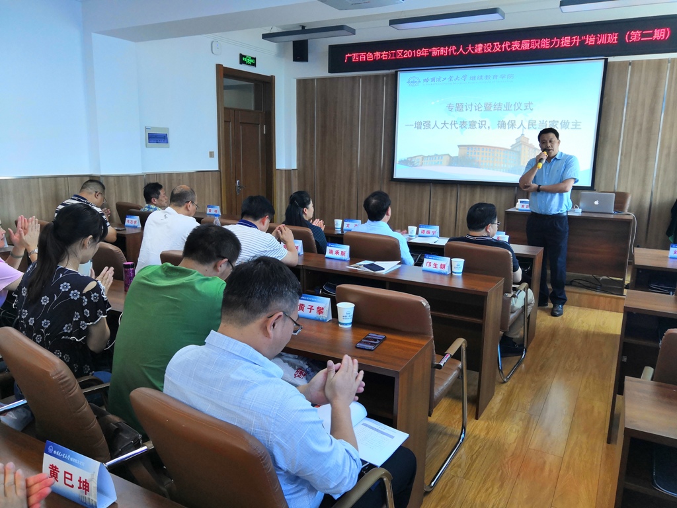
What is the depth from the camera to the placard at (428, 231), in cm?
465.3
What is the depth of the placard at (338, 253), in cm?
366.9
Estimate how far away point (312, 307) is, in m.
2.344
